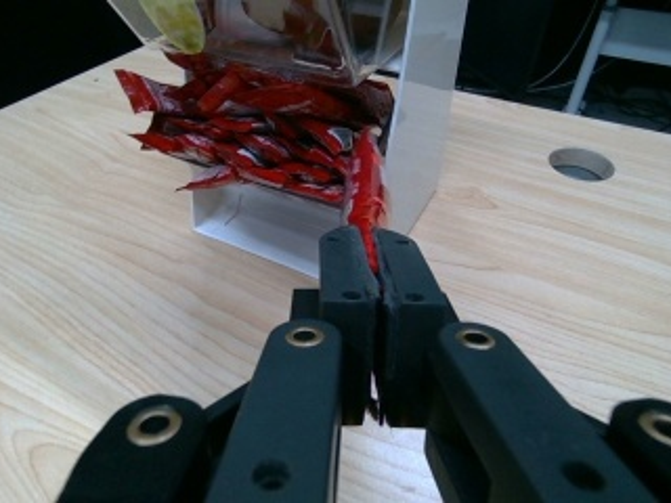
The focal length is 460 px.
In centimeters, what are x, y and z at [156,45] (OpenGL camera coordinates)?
(-8.9, 10.3, -22.4)

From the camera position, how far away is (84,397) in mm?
232

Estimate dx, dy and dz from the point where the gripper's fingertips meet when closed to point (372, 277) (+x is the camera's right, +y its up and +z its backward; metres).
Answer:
(0.001, 0.001, 0.023)

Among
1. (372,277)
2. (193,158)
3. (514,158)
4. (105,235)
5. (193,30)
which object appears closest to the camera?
(372,277)

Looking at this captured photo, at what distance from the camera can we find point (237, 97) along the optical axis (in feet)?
0.694

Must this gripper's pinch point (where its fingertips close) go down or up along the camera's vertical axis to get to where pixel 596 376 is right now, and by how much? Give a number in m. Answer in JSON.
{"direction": "down", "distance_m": 0.057}

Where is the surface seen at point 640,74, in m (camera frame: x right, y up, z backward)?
(1.240, 0.721, -1.863)

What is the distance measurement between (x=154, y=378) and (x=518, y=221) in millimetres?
257

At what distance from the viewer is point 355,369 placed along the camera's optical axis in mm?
81

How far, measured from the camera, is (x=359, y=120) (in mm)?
228

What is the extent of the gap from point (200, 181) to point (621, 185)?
1.039ft

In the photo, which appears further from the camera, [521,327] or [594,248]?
[594,248]

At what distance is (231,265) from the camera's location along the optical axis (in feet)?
0.983

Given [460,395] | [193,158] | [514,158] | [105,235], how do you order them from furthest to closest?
[514,158], [105,235], [193,158], [460,395]

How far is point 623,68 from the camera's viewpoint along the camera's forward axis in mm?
1872

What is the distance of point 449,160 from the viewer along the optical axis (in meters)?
0.382

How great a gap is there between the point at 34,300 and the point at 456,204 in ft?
0.960

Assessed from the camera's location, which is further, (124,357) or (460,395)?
(124,357)

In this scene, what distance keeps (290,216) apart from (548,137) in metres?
0.245

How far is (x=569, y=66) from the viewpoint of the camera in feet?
5.758

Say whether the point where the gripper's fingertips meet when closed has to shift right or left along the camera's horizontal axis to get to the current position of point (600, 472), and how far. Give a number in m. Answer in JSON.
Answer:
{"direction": "right", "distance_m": 0.022}

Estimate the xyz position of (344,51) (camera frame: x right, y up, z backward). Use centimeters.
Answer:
(0.4, 7.8, -17.8)

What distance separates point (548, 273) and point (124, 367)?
256mm

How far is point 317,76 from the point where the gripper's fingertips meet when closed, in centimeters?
11.8

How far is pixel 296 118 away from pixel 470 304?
147 mm

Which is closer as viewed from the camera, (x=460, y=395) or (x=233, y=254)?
(x=460, y=395)

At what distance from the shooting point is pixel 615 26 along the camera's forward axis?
1.544 metres
